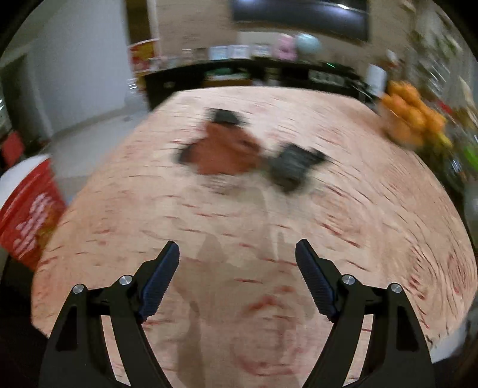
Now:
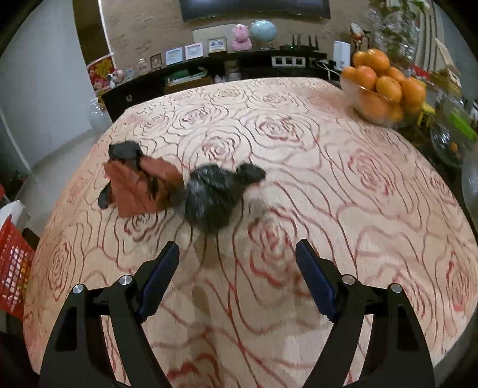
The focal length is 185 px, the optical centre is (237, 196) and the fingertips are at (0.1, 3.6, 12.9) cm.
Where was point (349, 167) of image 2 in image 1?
[378, 174]
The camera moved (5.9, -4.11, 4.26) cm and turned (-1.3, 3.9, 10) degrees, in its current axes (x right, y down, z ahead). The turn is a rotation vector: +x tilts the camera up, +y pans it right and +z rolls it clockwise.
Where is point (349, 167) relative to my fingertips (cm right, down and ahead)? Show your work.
Same point in image 1: (378, 174)
Lens distortion: too large to triangulate
Estimated depth ≈ 18.6 cm
Right of the camera ≈ 13.1 cm
Down from the camera ≈ -3.4 cm
From the fingertips = (right, down, depth) − fingertips = (13.1, -3.4, 18.6) − (0.1, 3.6, 12.9) = (13.0, -7.0, 5.7) cm
Between the fingers? no
